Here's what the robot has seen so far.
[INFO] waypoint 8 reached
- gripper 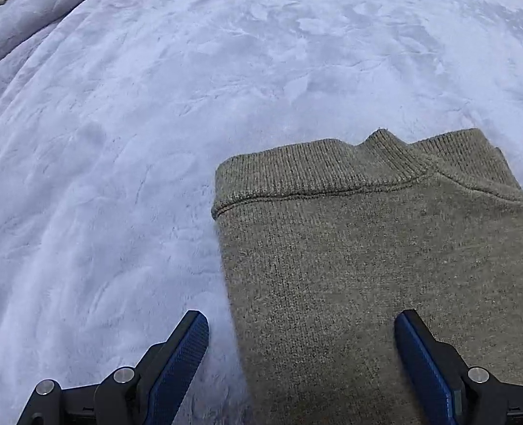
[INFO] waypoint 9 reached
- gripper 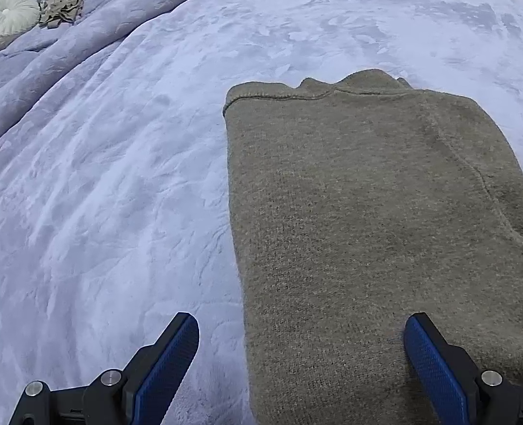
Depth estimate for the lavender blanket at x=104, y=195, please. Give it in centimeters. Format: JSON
{"estimate_cm": 25.9}
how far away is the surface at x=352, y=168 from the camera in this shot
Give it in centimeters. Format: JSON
{"estimate_cm": 17.7}
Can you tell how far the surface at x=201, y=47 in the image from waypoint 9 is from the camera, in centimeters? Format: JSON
{"estimate_cm": 39.0}
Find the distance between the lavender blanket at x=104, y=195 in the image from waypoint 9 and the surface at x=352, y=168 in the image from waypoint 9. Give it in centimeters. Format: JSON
{"estimate_cm": 22.2}
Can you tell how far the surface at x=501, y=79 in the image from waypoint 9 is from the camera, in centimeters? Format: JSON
{"estimate_cm": 26.9}
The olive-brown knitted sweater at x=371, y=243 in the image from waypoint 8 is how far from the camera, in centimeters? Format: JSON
{"estimate_cm": 11.3}
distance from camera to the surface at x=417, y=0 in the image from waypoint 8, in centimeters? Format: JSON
{"estimate_cm": 25.1}
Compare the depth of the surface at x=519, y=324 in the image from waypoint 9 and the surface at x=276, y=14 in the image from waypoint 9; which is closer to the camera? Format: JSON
{"estimate": "surface at x=519, y=324 in the image from waypoint 9"}
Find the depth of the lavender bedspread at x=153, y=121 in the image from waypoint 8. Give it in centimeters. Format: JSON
{"estimate_cm": 18.3}
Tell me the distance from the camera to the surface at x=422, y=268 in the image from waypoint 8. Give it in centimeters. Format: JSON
{"estimate_cm": 10.6}
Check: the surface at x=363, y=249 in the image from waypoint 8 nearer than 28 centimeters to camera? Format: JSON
{"estimate": true}
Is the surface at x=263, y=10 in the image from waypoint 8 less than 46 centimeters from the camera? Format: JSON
{"estimate": true}
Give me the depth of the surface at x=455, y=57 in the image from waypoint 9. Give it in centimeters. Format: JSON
{"estimate_cm": 30.1}
